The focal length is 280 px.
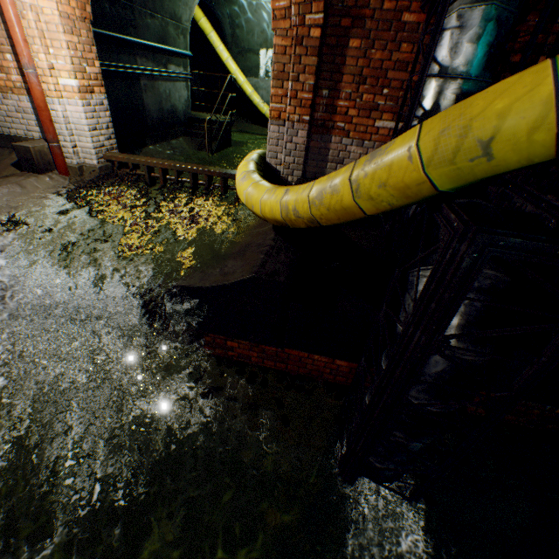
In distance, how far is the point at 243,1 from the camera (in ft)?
33.7

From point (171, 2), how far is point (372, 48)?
6.60 metres

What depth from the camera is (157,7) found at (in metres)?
6.66

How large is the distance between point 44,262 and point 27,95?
3.20 m

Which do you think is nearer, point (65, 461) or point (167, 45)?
point (65, 461)

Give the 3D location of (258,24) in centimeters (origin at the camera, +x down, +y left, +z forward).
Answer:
(-998, 80, 1091)

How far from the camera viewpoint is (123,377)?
503 cm

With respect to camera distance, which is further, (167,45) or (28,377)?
(167,45)

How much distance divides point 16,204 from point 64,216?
61 cm

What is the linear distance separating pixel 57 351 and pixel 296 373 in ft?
13.1

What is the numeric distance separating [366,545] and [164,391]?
12.2 ft

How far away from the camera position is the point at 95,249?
4.17m

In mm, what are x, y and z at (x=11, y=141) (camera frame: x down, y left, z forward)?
(-2505, 4875, 5090)

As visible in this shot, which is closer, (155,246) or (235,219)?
(155,246)

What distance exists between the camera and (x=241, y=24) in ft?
36.5

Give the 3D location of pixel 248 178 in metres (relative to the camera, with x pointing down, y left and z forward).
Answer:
(-1.29, 0.40, 3.58)

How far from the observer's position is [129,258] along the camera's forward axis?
13.4ft

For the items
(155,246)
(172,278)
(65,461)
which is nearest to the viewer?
(172,278)

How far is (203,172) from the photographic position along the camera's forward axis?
505cm

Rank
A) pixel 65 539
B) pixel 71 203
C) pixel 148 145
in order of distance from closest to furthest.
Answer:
pixel 71 203, pixel 65 539, pixel 148 145

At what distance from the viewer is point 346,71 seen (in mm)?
3664

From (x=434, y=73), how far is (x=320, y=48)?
161 centimetres

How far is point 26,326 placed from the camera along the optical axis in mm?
4387
